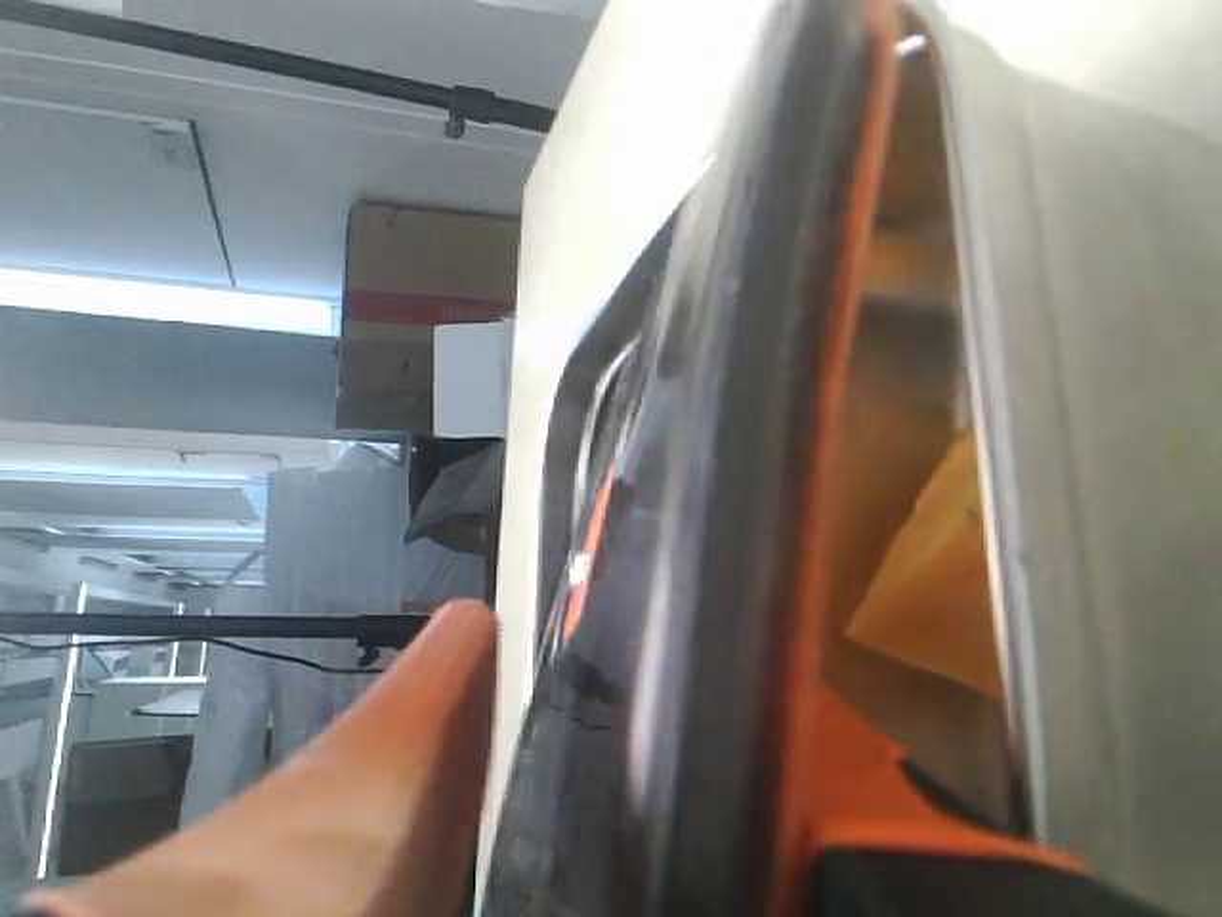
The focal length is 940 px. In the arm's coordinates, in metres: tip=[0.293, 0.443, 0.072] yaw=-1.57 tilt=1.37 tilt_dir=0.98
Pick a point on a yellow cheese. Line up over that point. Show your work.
Yellow cheese: at (936, 574)
Spot straight below the gripper: (1183, 674)
Error right in the image ≈ 0.000 m
Error up in the image ≈ 0.013 m
Image right, in the arm's axes = (cos(yaw), sin(yaw)) = (cos(-1.57), sin(-1.57)) = (0.001, -1.000)
Image up, in the arm's axes = (-sin(yaw), cos(yaw)) = (1.000, 0.001)
Move = error right × image right + error up × image up = 0.000 × (0.001, -1.000) + 0.013 × (1.000, 0.001) = (0.013, 0.000) m
Goal = tip + move = (0.293, 0.443) + (0.013, 0.000) = (0.306, 0.443) m
Length of the move = √(0.013² + 0.000²) = 0.013 m
Lined up already (within 0.02 m)? 0.013 < 0.02, so yes
